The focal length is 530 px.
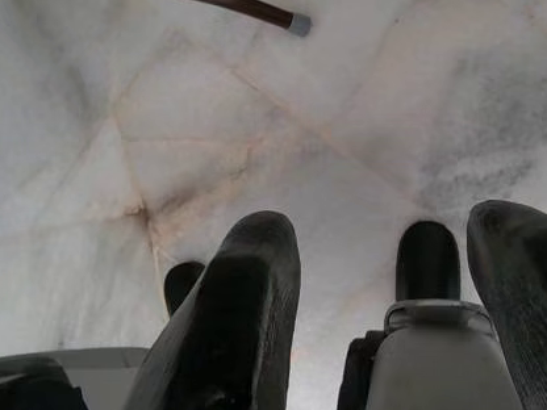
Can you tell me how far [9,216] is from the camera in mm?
777

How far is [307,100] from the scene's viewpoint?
2.154 feet

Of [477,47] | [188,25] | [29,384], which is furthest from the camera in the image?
[188,25]

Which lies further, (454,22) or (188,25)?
(188,25)

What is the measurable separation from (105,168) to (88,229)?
8.3cm

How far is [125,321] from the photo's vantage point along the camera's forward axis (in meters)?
0.722

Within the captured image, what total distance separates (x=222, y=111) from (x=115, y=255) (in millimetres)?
237

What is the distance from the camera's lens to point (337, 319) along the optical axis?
2.117ft

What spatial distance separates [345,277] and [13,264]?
1.497 ft

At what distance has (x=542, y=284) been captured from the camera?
2.64 inches

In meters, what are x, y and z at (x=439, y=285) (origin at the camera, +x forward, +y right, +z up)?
(0.581, 0.185, -0.090)

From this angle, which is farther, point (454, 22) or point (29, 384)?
point (454, 22)

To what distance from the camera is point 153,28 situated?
71.6 centimetres

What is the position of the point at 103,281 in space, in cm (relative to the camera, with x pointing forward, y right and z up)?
(73.3, -22.0, -10.0)

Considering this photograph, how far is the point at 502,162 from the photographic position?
1.945 feet

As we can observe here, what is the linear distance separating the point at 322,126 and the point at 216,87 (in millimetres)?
150

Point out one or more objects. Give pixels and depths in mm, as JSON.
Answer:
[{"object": "marble floor", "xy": [463, 16], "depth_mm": 604}]

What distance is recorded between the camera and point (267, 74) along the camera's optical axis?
2.199ft
